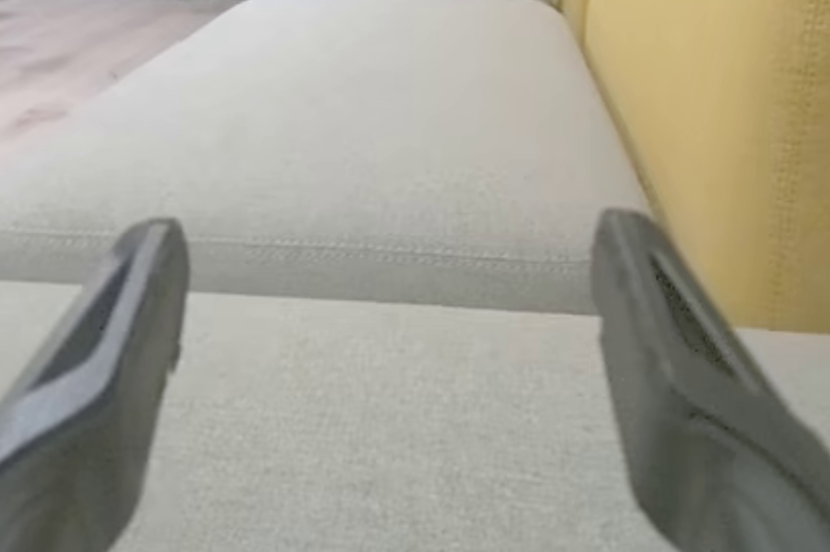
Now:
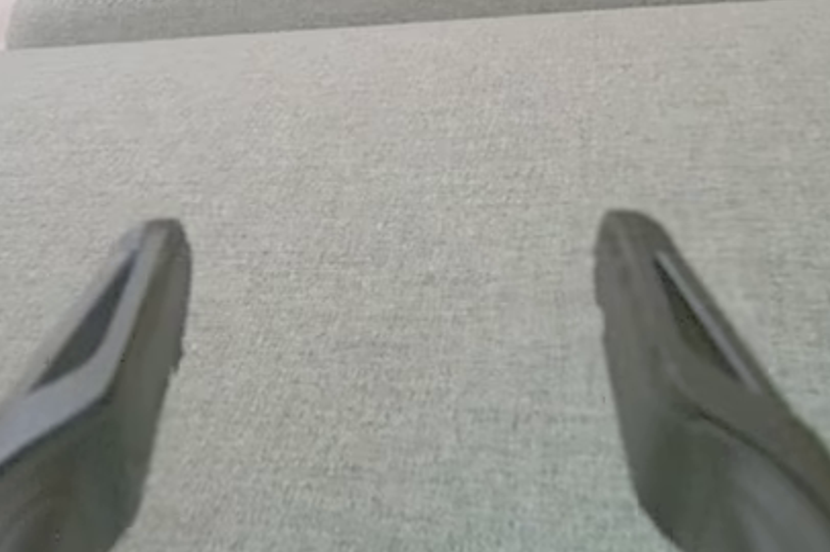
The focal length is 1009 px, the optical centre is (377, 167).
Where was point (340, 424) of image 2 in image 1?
[212, 543]
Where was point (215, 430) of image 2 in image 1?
[142, 543]
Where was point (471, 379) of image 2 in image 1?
[286, 525]
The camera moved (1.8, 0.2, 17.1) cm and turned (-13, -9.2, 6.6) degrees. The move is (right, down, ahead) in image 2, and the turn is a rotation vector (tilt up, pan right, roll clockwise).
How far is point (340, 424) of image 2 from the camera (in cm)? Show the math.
Same point in image 1: (212, 543)
Lens distortion: small
With the camera's turn undone = (212, 543) rotated by (13, 9.2, -6.6) degrees = (409, 302)
Disparity in y = 302 - 424 = -122 px
Pixels from centre = 302 - 167 = 135 px
Depth = (focal length * move down - pixels from centre * move ahead) / disparity = (1009 * 0.2 - 135 * 17.1) / (-122) = (201.8 - 2308.5) / (-122) = -2106.7 / (-122) = 17.3 cm
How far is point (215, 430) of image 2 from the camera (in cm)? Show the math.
Same point in image 1: (142, 543)
Lens distortion: small
With the camera's turn undone = (142, 543) rotated by (13, 9.2, -6.6) degrees = (345, 307)
Disparity in x = 345 - 215 = 130 px
Pixels from centre = 345 - 377 = -32 px
Depth = (focal length * move right - pixels from centre * move ahead) / disparity = (1009 * 1.8 - (-32) * 17.1) / 130 = (1816.2 - (-547.2)) / 130 = 2363.4 / 130 = 18.2 cm
